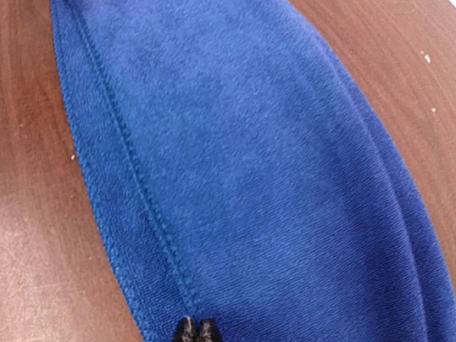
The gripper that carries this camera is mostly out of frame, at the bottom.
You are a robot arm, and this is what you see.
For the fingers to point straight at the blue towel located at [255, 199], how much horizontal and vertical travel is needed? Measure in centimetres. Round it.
2 cm right; 3 cm up
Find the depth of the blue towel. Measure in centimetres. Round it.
11 cm
